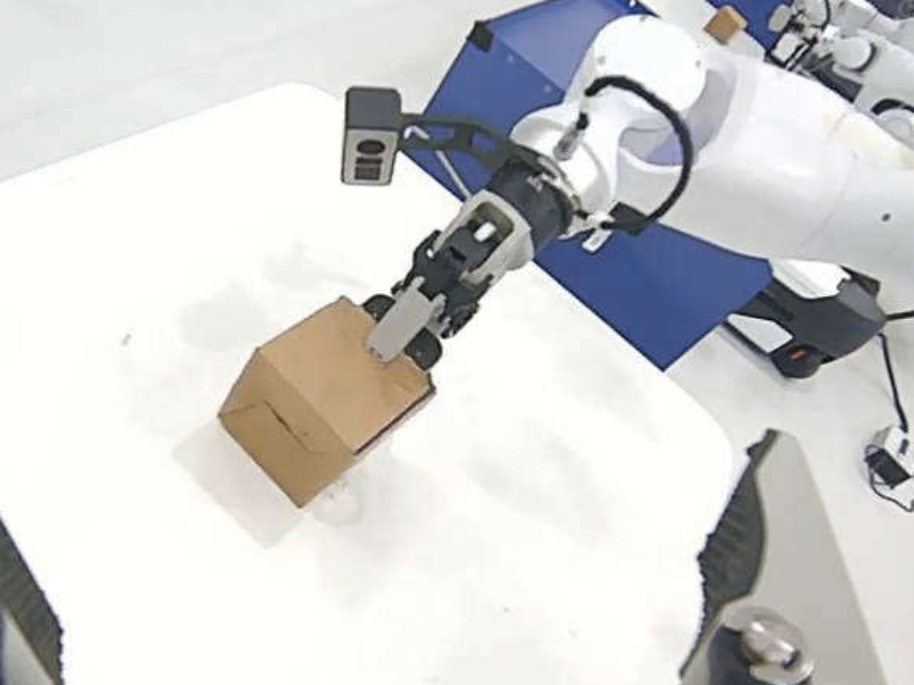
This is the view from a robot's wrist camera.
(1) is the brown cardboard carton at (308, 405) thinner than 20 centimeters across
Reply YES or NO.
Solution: YES
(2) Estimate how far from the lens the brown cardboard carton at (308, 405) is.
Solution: Approximately 43.2 centimeters.
